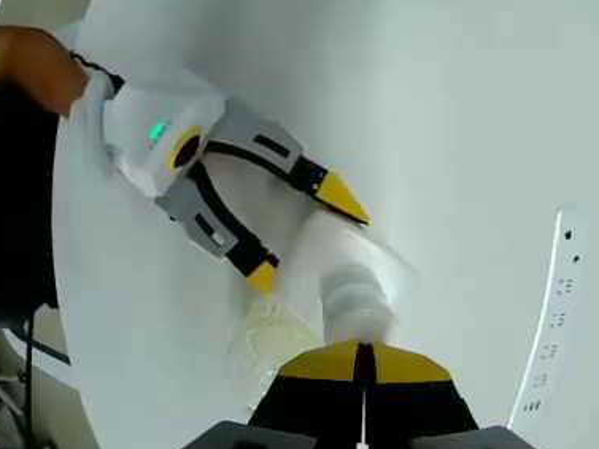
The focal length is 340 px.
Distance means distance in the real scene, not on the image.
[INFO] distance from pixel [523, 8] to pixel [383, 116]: 211 mm
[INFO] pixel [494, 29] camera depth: 246 mm
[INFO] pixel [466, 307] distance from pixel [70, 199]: 412 mm
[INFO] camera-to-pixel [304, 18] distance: 260 mm
